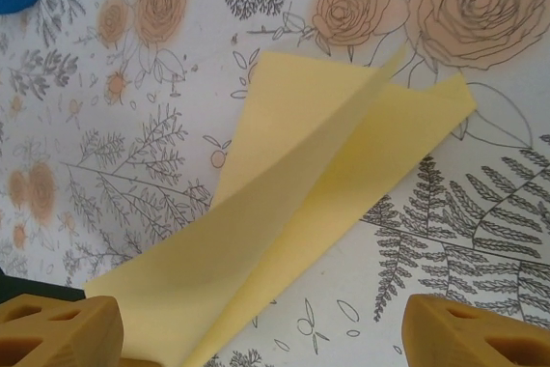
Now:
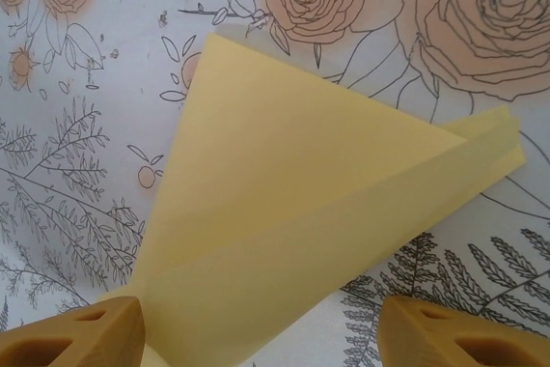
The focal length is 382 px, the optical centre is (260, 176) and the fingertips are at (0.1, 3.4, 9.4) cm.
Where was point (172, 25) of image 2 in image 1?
[241, 43]
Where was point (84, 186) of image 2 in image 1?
[164, 174]
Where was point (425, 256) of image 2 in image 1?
[435, 188]
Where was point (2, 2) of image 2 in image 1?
[103, 39]
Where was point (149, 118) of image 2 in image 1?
[221, 113]
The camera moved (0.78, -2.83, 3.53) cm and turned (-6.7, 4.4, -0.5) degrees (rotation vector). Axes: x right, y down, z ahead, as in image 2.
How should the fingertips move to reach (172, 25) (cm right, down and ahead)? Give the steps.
Match in image 1: (241, 43)
Lens distortion: small
Corrected for the turn = (241, 43) rotated by (6.7, -4.4, 0.5) degrees = (211, -11)
Shift in x = 211 - 172 = 39 px
Pixels from centre = 211 - 260 = -49 px
Depth = (focal length · move right - pixels from centre · move ahead) / shift = (382 · 0.78 - (-49) · 3.53) / 39 = (297.96 - (-172.97)) / 39 = 470.93 / 39 = 12.1 cm
Right of the camera = (x - centre x) · depth / focal length = (172 - 260) · 12.1 / 382 = -2.8 cm
Down from the camera = (y - centre y) · depth / focal length = (25 - 176) · 12.1 / 382 = -4.8 cm
Offset = (right, down, depth) - fingertips = (-2.8, -4.8, 12.1) - (0.1, 3.4, 9.4) = (-2.9, -8.2, 2.7) cm
Would the fingertips close on that exact spot? no
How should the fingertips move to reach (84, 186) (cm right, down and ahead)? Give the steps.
Match in image 1: (164, 174)
Lens distortion: small
Corrected for the turn = (164, 174) rotated by (6.7, -4.4, 0.5) degrees = (131, 128)
Shift in y = 128 - 186 = -58 px
Pixels from centre = 128 - 176 = -48 px
Depth = (focal length · move down - pixels from centre · move ahead) / shift = (382 · (-2.83) - (-48) · 3.53) / (-58) = (-1081.06 - (-169.44)) / (-58) = -911.62 / (-58) = 15.7 cm
Right of the camera = (x - centre x) · depth / focal length = (84 - 260) · 15.7 / 382 = -7.2 cm
Down from the camera = (y - centre y) · depth / focal length = (186 - 176) · 15.7 / 382 = 0.4 cm
Offset = (right, down, depth) - fingertips = (-7.2, 0.4, 15.7) - (0.1, 3.4, 9.4) = (-7.3, -3.0, 6.3) cm
Would the fingertips close on that exact spot? no
